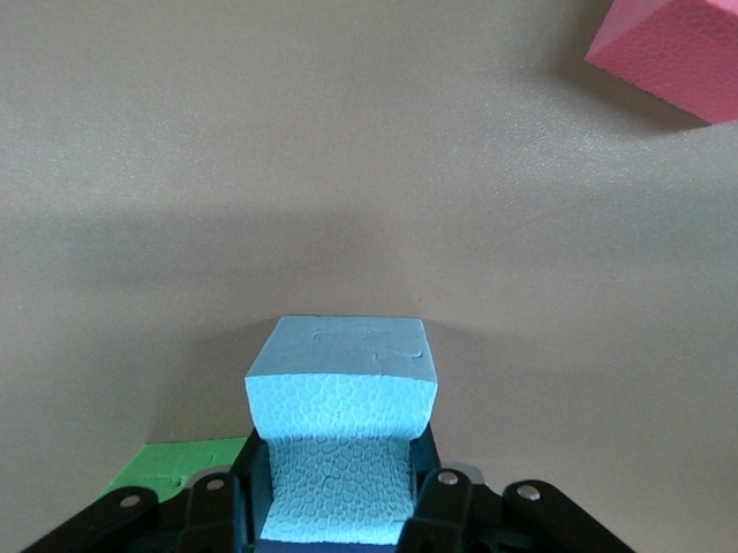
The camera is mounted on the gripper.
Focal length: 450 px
Q1. please estimate depth for the spot at pixel (697, 50)
A1. 136 mm

Q2. Camera-to-light blue cube located at (343, 407) range?
A2. 136 mm

Q3. is the camera less than 70 mm away from the spot at pixel (412, 183)
Return a boolean.
A3. false

